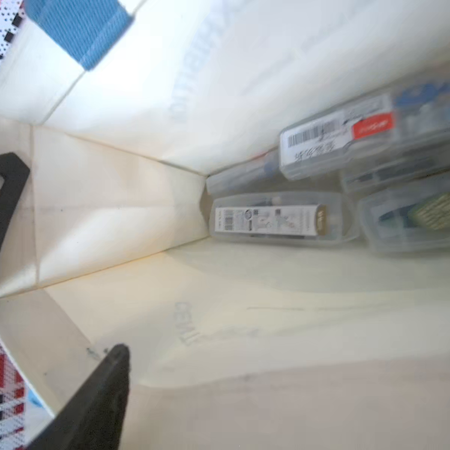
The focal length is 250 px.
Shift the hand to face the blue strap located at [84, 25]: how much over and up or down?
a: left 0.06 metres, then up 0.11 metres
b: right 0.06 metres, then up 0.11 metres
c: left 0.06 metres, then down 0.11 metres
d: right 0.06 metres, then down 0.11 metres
a
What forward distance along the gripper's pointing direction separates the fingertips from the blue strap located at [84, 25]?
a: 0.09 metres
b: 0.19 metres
a
